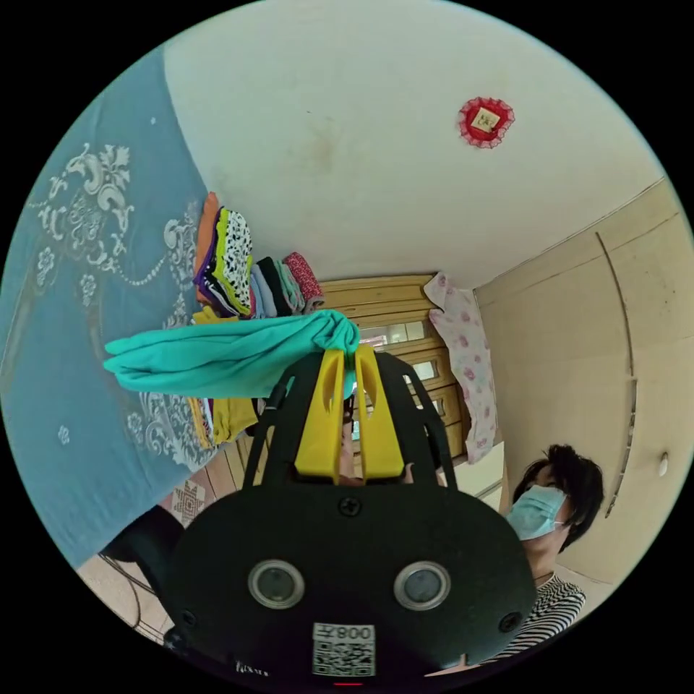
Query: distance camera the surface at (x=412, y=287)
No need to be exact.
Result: Approx. 304 centimeters
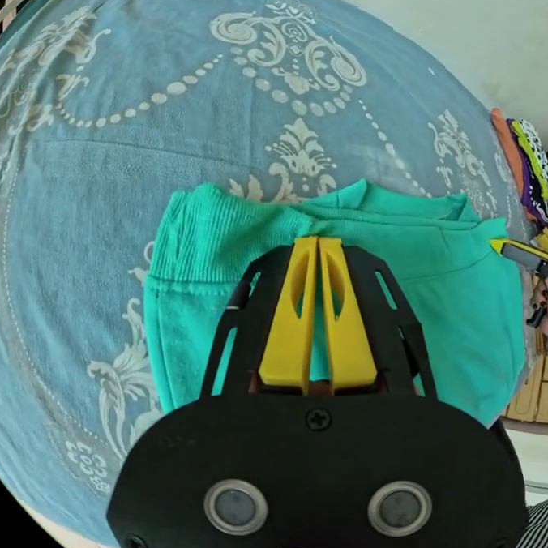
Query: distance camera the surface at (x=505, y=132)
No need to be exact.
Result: Approx. 73 centimeters
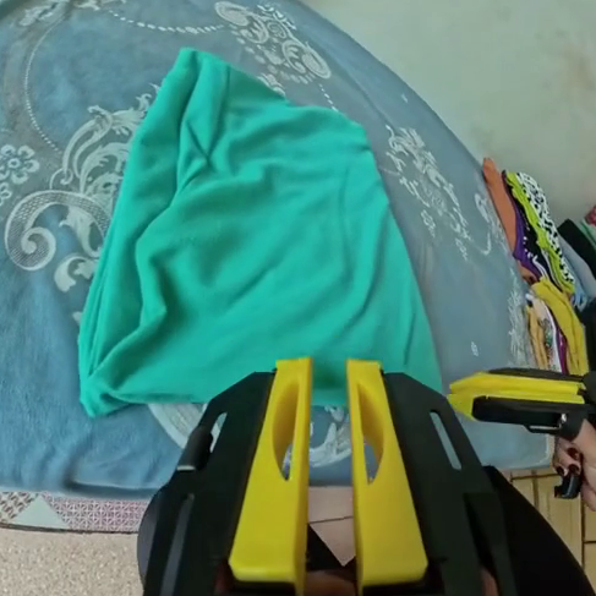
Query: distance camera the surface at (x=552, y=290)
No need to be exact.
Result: Approx. 132 centimeters
